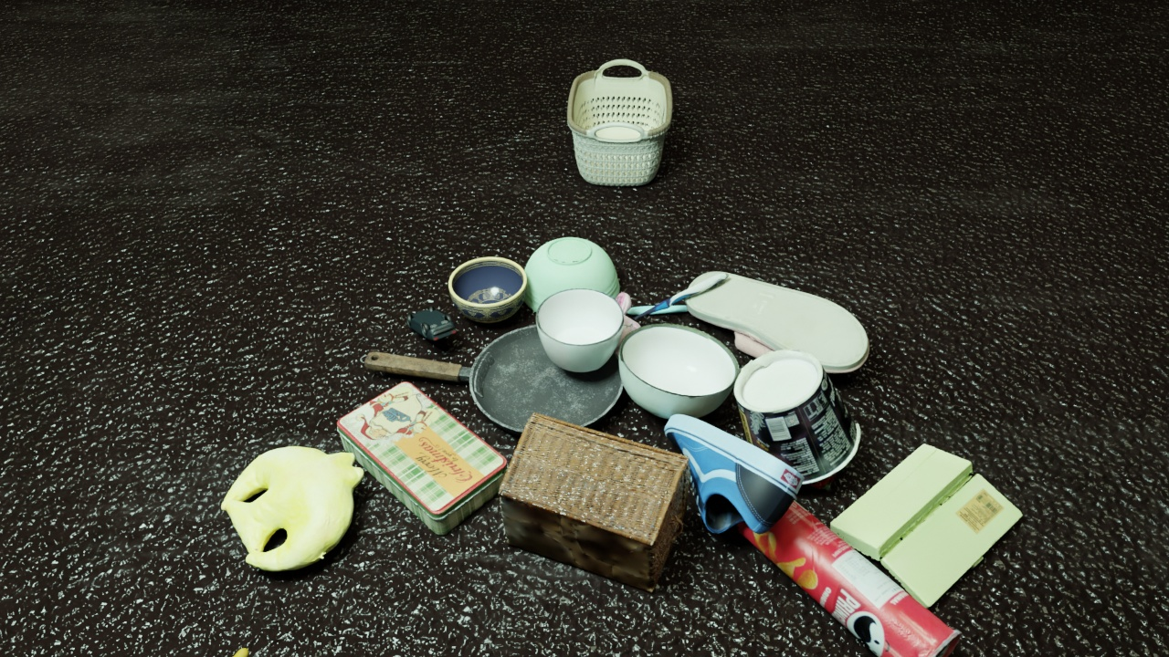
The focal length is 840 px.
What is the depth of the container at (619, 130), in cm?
151.3
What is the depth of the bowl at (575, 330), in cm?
110.6
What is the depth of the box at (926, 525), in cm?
94.5
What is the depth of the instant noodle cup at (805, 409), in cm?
98.6
